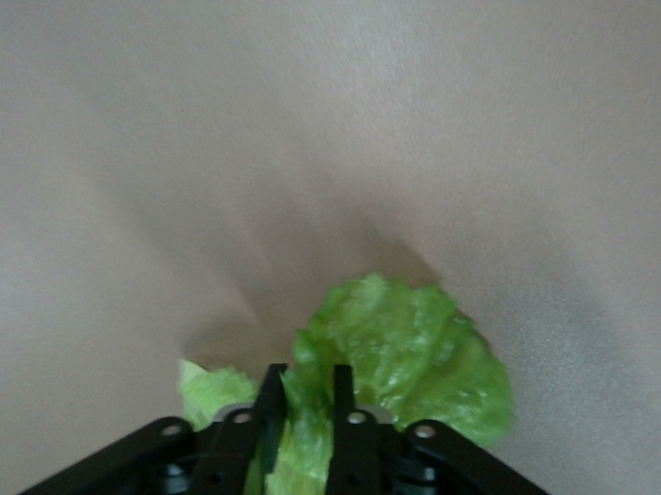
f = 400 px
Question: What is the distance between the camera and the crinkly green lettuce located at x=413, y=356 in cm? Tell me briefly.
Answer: Maybe 15.7cm.

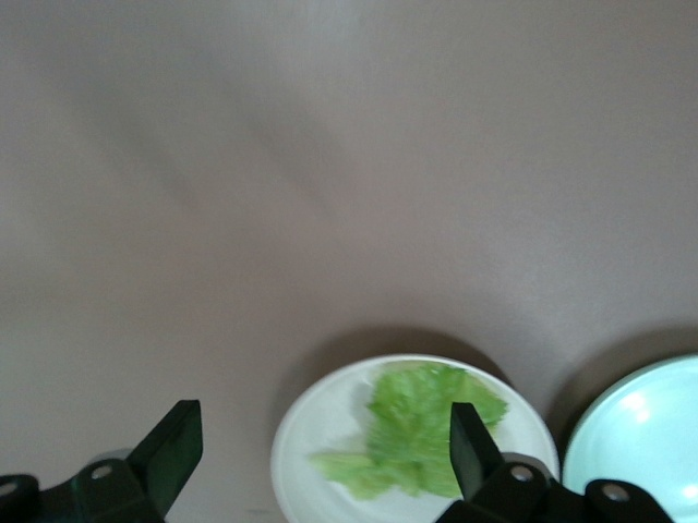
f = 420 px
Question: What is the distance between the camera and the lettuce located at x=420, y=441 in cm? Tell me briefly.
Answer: Maybe 34.2cm.

